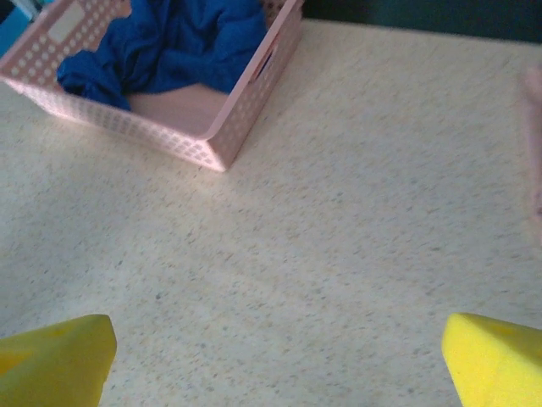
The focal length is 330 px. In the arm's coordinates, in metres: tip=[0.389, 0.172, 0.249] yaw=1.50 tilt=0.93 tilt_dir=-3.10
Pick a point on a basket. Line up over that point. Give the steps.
Basket: at (196, 123)
Going straight down, the gripper lands at: (315, 359)
Gap right in the picture ≈ -0.135 m
Gap up in the picture ≈ 0.280 m
Picture right, in the arm's axes = (cos(yaw), sin(yaw)) = (cos(1.50), sin(1.50)) = (0.071, 0.997)
Picture up, in the arm's axes = (-sin(yaw), cos(yaw)) = (-0.997, 0.071)
Move = gap right × picture right + gap up × picture up = -0.135 × (0.071, 0.997) + 0.280 × (-0.997, 0.071) = (-0.289, -0.115) m
Goal = tip + move = (0.389, 0.172) + (-0.289, -0.115) = (0.100, 0.057) m
Distance to move = √((-0.289)² + (-0.115)²) = 0.311 m
Lined up already (within 0.02 m)? 0.311 ≥ 0.02, so no
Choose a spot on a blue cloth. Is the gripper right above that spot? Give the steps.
Blue cloth: at (174, 44)
Going straight down, the gripper lands at: (315, 359)
Gap right in the picture ≈ -0.159 m
Gap up in the picture ≈ 0.376 m
Picture right, in the arm's axes = (cos(yaw), sin(yaw)) = (cos(1.50), sin(1.50)) = (0.071, 0.997)
Picture up, in the arm's axes = (-sin(yaw), cos(yaw)) = (-0.997, 0.071)
Move = gap right × picture right + gap up × picture up = -0.159 × (0.071, 0.997) + 0.376 × (-0.997, 0.071) = (-0.386, -0.132) m
Goal = tip + move = (0.389, 0.172) + (-0.386, -0.132) = (0.003, 0.040) m
Distance to move = √((-0.386)² + (-0.132)²) = 0.408 m
Lined up (within 0.02 m)? 0.408 ≥ 0.02, so no
